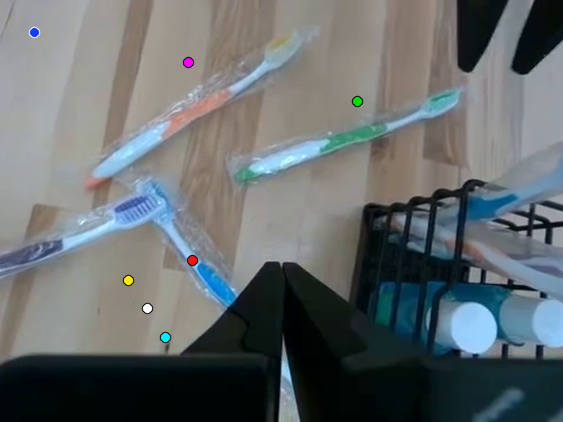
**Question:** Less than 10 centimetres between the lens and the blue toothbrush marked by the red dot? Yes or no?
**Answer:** no

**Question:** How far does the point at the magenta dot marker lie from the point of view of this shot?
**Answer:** From the lens, the point at the magenta dot marker is about 26.6 centimetres away.

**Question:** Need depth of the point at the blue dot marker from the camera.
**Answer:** The range from the camera to the point at the blue dot marker is 24.0 centimetres.

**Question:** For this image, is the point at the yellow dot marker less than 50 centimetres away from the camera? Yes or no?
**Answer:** yes

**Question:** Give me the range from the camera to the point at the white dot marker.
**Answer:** The point at the white dot marker sits 23.7 centimetres from the camera.

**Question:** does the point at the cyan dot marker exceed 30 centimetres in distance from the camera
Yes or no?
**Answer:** no

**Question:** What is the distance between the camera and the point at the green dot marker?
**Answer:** The camera's distance to the point at the green dot marker comes out to 29.8 centimetres.

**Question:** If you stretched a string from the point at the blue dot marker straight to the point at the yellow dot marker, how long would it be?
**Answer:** Measured point to point, the point at the blue dot marker and the point at the yellow dot marker are 17.9 centimetres apart.

